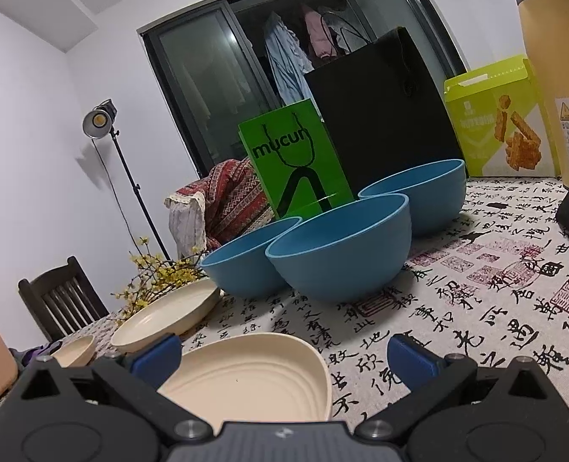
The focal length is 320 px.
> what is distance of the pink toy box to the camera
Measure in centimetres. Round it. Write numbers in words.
not in frame
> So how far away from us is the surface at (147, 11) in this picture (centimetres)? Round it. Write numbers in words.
one hundred eighty-five centimetres
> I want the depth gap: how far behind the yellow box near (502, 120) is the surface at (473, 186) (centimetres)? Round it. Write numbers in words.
seven centimetres
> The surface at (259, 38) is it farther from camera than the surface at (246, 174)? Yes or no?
yes
